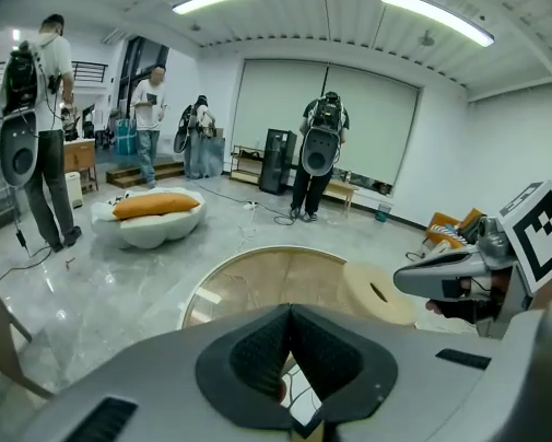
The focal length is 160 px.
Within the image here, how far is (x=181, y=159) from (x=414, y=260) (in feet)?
15.64

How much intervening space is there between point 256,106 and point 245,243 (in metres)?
3.19

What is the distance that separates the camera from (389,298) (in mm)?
329

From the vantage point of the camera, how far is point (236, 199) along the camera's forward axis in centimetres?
238.3

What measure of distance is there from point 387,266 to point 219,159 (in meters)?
3.57

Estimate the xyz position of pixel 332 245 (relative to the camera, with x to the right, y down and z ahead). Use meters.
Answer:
(0.589, 0.255, 1.642)

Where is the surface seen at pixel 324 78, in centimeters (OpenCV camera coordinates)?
(88.2, -281.0, 259.7)

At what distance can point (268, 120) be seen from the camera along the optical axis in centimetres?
323.7

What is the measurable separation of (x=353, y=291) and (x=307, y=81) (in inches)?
150.09

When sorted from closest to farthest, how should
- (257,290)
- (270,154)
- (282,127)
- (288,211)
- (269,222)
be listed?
1. (257,290)
2. (269,222)
3. (288,211)
4. (270,154)
5. (282,127)

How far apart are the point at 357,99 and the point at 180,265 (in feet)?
12.33

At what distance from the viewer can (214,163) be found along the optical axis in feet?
11.03

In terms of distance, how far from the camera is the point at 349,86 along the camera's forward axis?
8.270 ft

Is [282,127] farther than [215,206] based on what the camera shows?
Yes

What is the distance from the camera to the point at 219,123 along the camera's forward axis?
3.40 meters

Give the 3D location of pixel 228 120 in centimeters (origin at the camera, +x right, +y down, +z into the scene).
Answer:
(-105.6, -220.4, 332.6)

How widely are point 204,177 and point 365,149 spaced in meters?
3.26

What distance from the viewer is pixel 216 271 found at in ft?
1.54

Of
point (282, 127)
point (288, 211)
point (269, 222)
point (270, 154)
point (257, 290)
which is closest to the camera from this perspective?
point (257, 290)

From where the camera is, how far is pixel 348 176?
2779 millimetres

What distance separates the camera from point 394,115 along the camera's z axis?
7.957 ft

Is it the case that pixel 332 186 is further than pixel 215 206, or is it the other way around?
pixel 332 186

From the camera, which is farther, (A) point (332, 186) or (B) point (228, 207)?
(A) point (332, 186)
